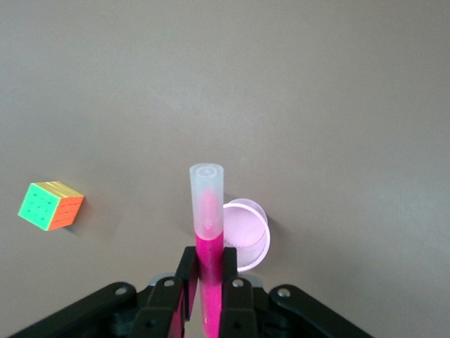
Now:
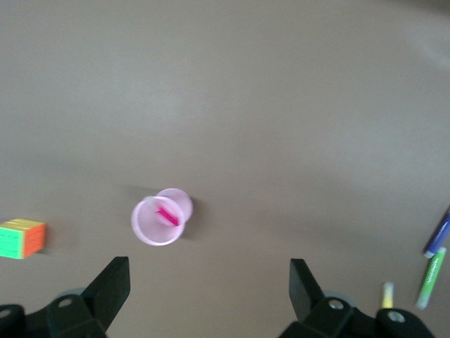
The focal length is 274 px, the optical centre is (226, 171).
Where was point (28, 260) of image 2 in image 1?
[52, 235]
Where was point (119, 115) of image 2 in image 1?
[211, 93]
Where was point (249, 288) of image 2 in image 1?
out of view
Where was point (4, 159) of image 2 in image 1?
[65, 110]
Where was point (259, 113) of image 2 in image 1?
[388, 135]
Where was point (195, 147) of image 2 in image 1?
[294, 156]
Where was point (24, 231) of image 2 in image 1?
[61, 198]
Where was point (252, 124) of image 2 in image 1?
[376, 147]
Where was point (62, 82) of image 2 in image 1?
[157, 39]
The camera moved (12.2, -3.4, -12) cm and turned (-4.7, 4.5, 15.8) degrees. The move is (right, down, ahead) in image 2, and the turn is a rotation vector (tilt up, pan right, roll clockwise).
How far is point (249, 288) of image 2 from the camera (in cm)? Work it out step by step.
Match in image 1: out of view, so can't triangulate
Depth by eye ~ 59.0 cm
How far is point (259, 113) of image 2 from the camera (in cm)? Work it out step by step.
Match in image 1: (388, 135)
Lens distortion: small
Corrected for the turn = (388, 135) rotated by (4.7, -4.5, -15.8) degrees = (345, 75)
Parallax in x = 345 - 259 = 86 px
Pixels from centre = 345 - 226 = 119 px
Depth = (focal length * move right - pixels from centre * move ahead) / parallax = (274 * 12.2 - 119 * (-12)) / 86 = (3342.8 - (-1428)) / 86 = 4770.8 / 86 = 55.5 cm
